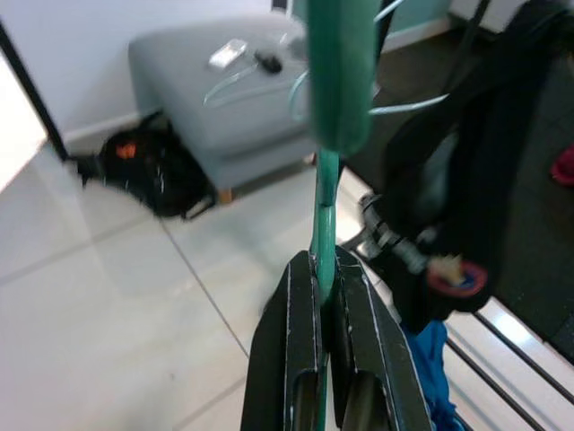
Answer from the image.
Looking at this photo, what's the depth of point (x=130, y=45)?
Somewhere near 1.011 m.

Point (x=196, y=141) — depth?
0.846 m.

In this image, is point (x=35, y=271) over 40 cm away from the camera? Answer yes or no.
yes

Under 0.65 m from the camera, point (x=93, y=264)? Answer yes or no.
no

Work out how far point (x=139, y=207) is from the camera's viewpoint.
The depth is 1.038 m.

